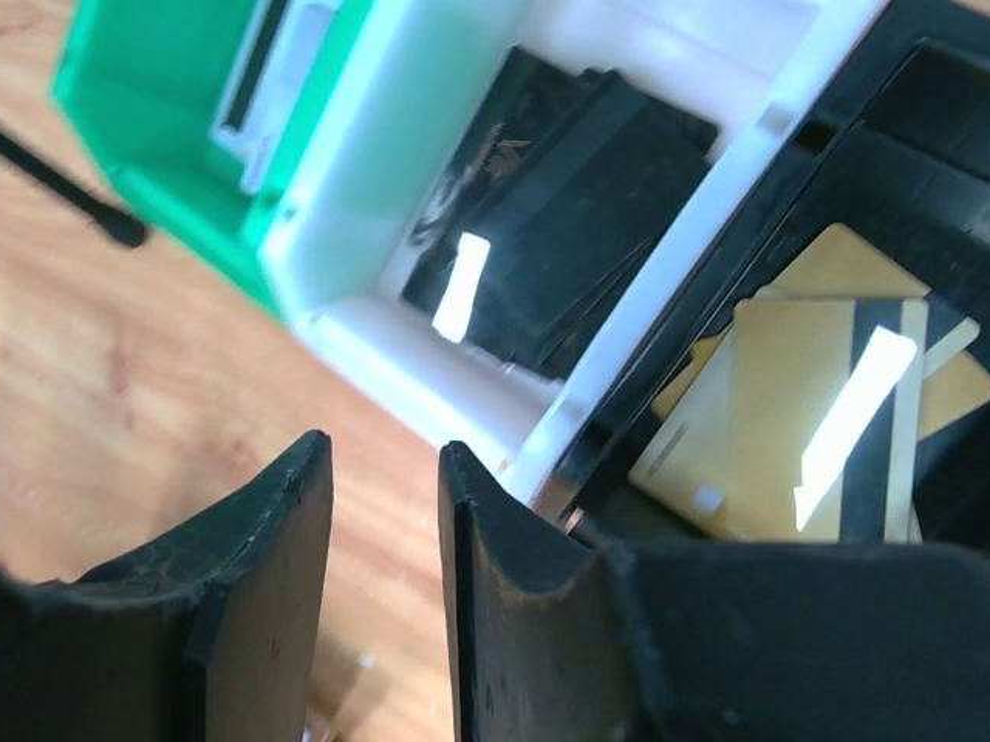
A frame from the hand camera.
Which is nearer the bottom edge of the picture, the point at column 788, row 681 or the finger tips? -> The point at column 788, row 681.
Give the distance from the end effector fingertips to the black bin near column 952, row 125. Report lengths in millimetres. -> 199 mm.
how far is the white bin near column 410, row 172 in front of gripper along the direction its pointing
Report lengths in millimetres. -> 136 mm.
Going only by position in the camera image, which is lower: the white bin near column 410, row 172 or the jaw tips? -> The jaw tips.
